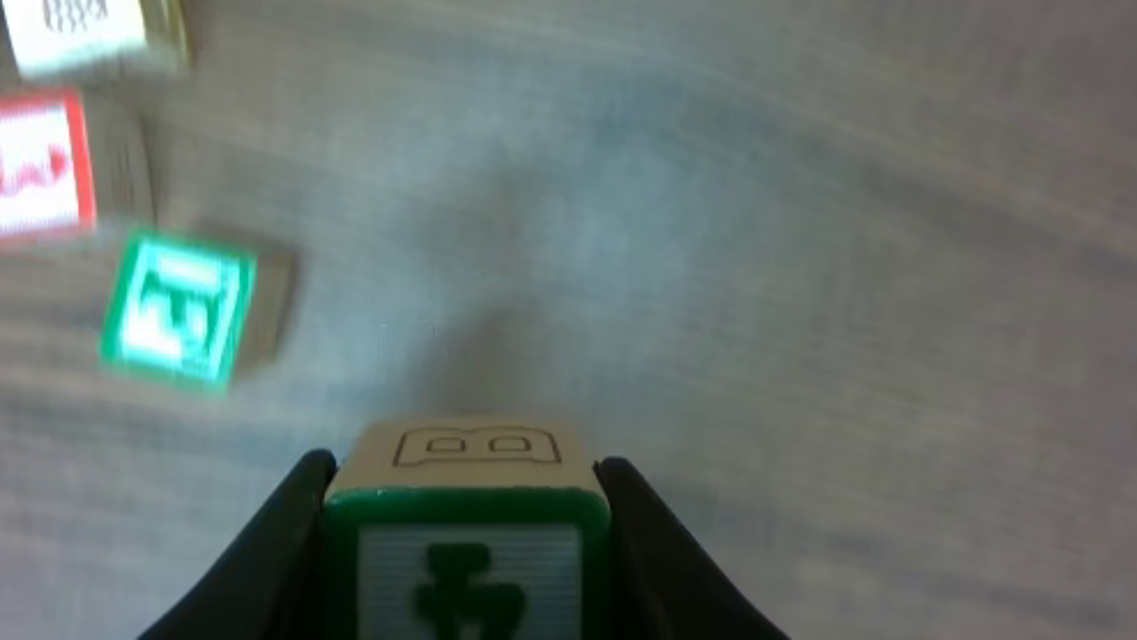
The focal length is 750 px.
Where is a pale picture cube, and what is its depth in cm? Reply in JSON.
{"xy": [199, 305], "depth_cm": 16.2}
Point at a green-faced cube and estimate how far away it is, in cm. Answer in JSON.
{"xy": [463, 503], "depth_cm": 7.8}
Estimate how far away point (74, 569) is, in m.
0.189
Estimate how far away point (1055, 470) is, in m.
0.189
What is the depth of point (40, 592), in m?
0.189
